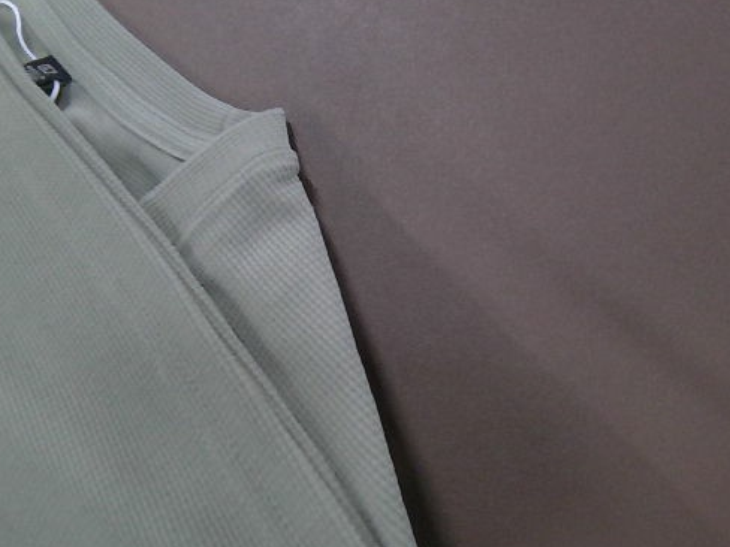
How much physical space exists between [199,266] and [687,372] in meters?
0.15

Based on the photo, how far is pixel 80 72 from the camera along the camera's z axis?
0.851ft

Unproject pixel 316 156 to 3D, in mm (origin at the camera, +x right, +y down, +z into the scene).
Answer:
(-16, -39, 232)

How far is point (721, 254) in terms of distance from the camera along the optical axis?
7.75 inches

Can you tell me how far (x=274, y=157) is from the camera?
226 millimetres

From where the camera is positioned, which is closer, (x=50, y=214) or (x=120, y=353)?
(x=120, y=353)

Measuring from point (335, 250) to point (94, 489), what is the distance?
10.5cm

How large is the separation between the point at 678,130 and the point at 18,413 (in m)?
0.23

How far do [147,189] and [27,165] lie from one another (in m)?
0.05

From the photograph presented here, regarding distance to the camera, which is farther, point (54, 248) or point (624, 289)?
point (54, 248)

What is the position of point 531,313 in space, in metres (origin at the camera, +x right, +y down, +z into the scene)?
(0.050, 0.012, 0.206)

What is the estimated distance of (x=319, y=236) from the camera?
8.69 inches

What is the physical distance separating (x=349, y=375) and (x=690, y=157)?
118 millimetres

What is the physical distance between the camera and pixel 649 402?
194 millimetres

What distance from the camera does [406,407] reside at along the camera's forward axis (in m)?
0.21

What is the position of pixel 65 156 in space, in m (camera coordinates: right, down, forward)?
(-0.107, -0.042, 0.249)

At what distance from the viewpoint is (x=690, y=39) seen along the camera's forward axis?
211mm

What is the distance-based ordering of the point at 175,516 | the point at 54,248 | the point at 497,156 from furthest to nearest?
the point at 54,248, the point at 497,156, the point at 175,516

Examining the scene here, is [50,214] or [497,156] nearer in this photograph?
[497,156]

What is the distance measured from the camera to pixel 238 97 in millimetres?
243

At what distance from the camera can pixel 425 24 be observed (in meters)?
0.23

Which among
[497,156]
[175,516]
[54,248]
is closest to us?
[175,516]

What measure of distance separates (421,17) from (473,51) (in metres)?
0.02
